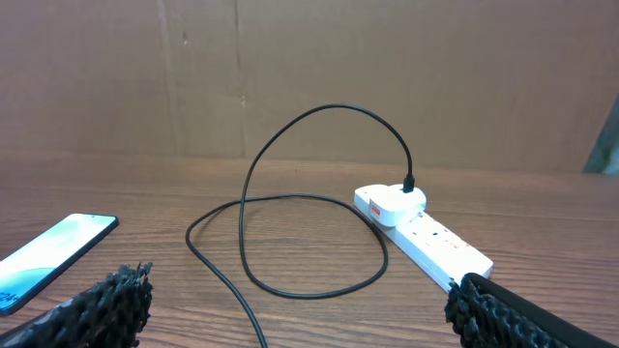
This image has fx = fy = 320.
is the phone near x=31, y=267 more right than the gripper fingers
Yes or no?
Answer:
No.
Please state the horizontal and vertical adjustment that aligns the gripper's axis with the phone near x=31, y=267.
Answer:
Left by 30.7 cm, down by 16.8 cm.
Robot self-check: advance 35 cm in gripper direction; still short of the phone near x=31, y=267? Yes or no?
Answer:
No.
